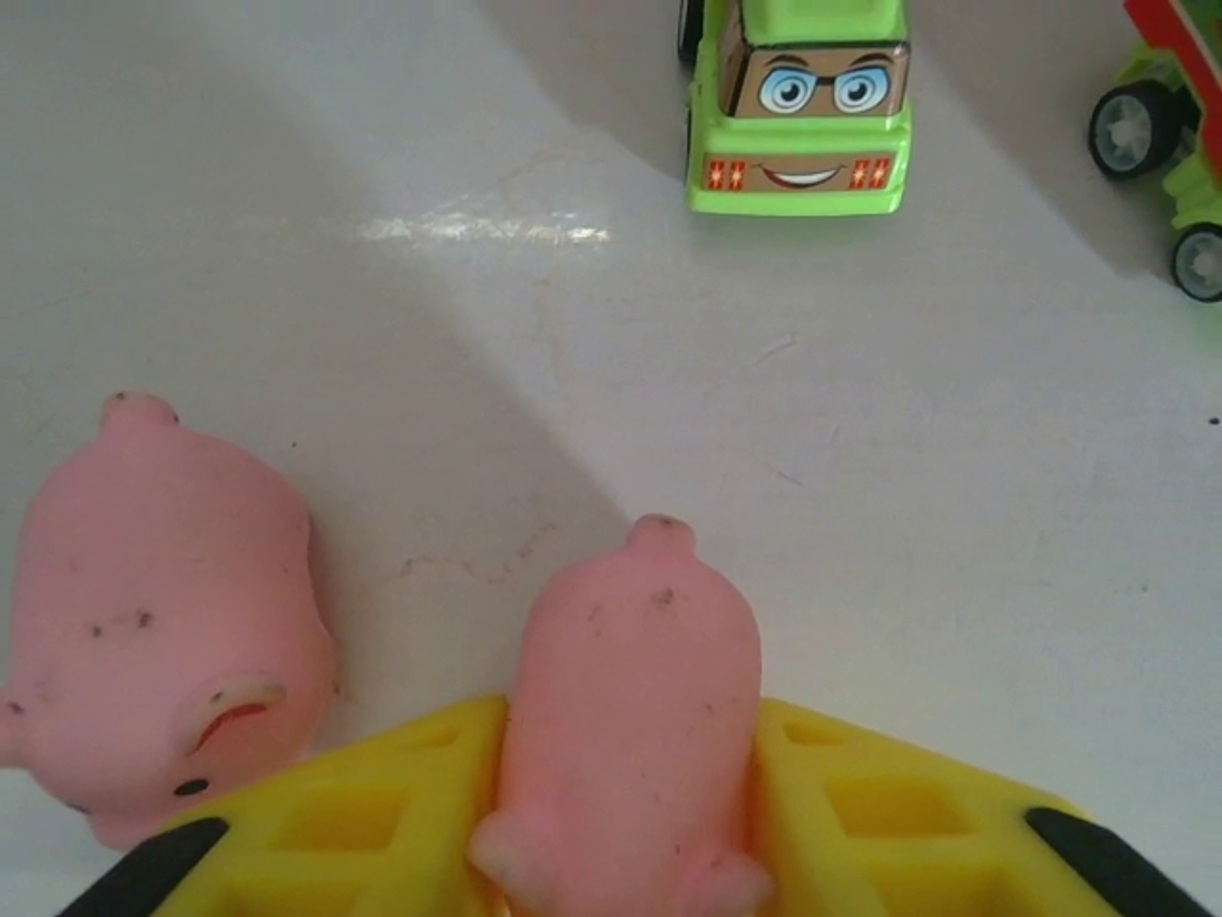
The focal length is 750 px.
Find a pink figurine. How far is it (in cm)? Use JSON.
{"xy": [617, 820], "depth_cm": 6.9}
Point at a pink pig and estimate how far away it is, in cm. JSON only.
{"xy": [172, 673], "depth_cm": 7.4}
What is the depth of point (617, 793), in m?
0.070
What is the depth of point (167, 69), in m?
0.120
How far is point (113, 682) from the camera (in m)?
0.074
